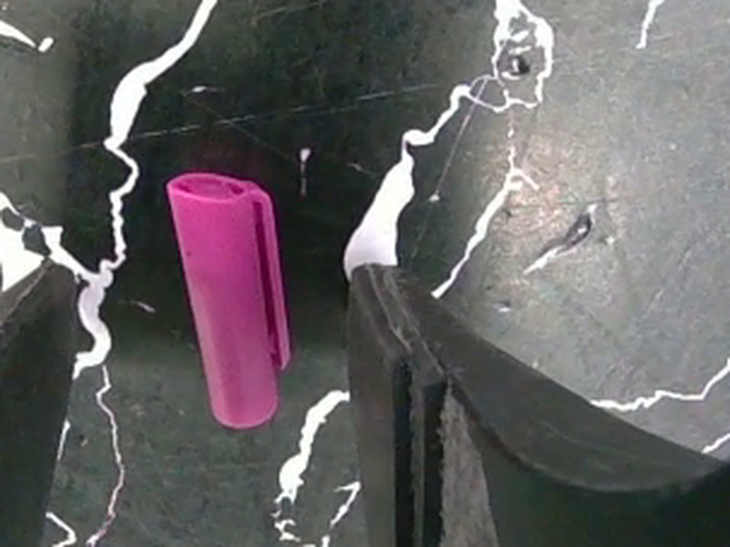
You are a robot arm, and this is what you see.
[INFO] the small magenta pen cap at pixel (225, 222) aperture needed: 1.4 centimeters
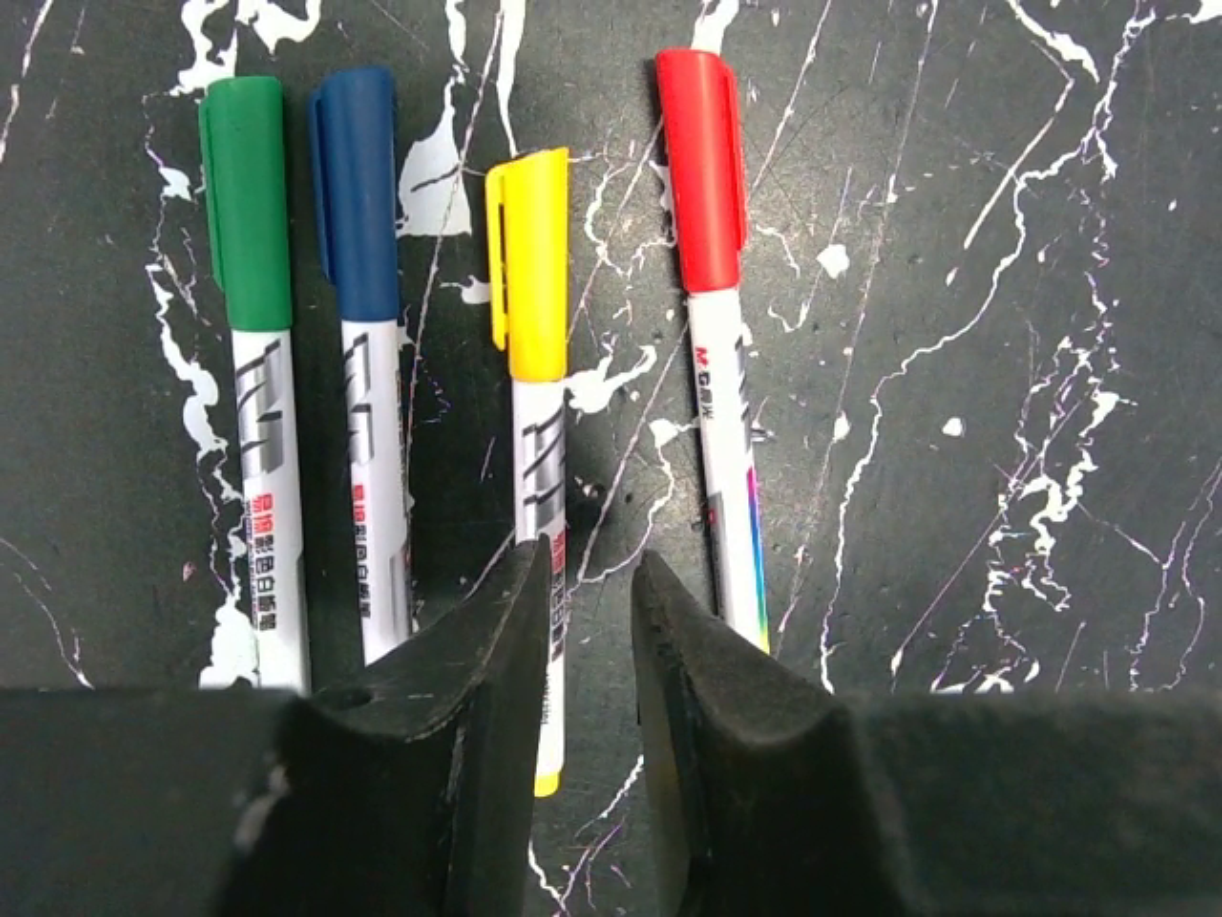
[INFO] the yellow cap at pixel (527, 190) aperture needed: 1.4 centimeters
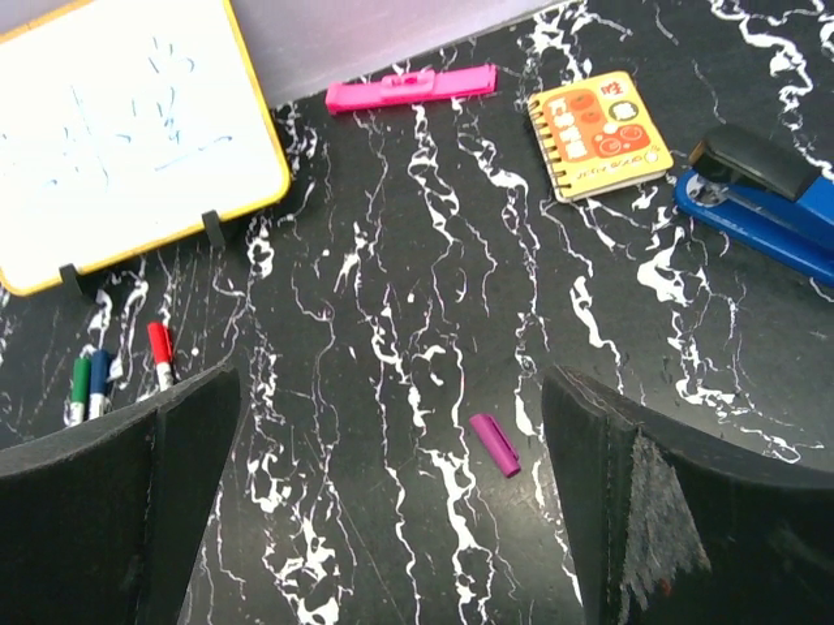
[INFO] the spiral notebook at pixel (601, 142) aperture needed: 8.3 centimeters
